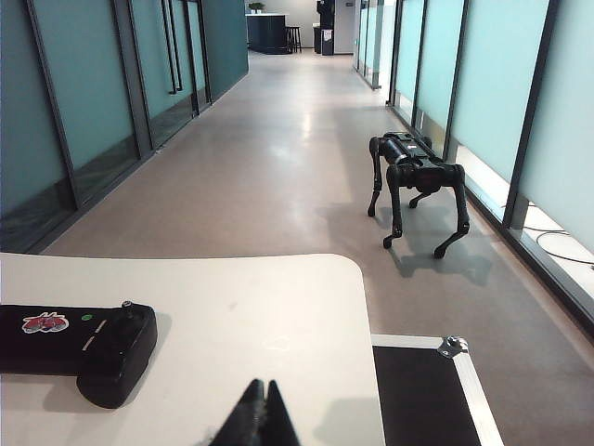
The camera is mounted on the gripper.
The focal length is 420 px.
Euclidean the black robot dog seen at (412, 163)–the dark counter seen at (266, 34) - 653.3 cm
